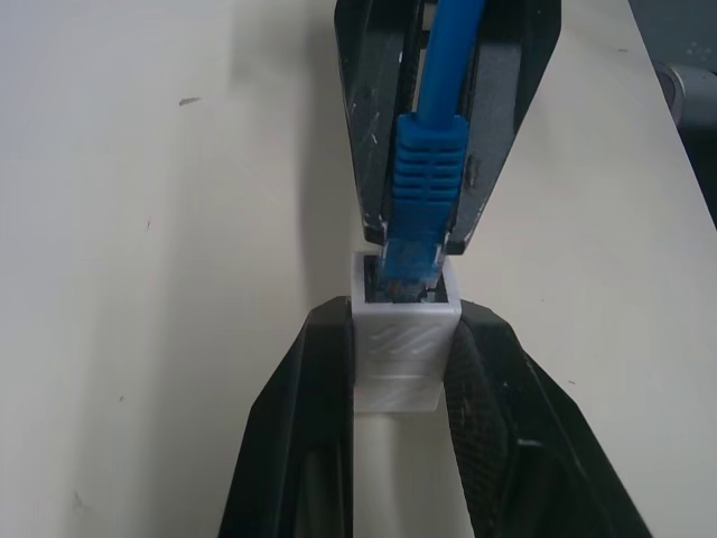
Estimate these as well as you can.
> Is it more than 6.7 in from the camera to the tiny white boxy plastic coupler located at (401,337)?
No.
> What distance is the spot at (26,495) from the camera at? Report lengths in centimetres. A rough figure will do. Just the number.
10
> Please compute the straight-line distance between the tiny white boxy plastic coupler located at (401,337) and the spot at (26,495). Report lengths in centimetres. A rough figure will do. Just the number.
9
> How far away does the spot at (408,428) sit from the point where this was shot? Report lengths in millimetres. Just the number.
104
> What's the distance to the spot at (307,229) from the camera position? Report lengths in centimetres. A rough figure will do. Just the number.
13
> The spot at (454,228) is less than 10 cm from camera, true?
Yes.
